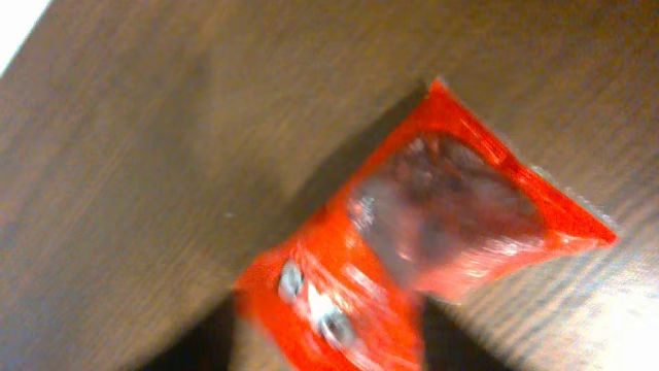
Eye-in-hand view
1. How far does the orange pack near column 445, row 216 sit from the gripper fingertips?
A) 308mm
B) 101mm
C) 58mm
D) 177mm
B
